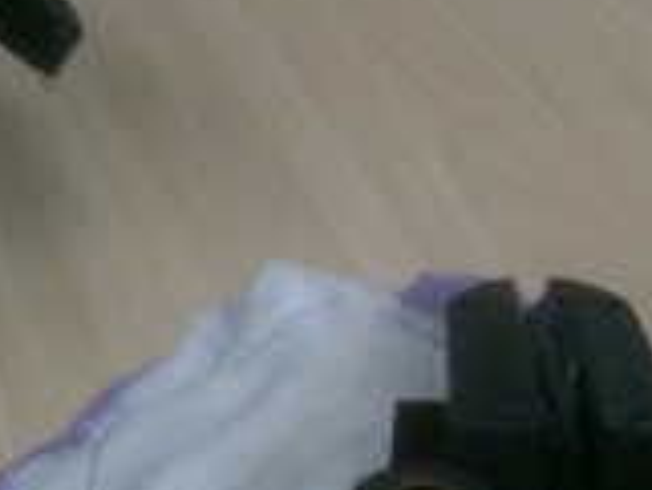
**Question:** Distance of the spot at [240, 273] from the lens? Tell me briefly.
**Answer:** It's roughly 28.1 cm from the lens.

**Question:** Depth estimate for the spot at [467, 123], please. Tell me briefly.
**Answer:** Depth: 32.4 cm.

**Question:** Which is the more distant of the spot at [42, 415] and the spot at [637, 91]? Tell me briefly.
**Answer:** The spot at [637, 91] is the more distant one.

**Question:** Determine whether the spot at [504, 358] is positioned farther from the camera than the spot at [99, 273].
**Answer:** No.

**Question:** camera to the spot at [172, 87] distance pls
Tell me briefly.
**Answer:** I'd say 33.8 cm.

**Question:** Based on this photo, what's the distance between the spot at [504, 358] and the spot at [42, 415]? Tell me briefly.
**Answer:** That's roughly 19.3 cm.

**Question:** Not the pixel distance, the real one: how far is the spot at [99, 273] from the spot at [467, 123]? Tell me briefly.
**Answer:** About 13.9 cm apart.

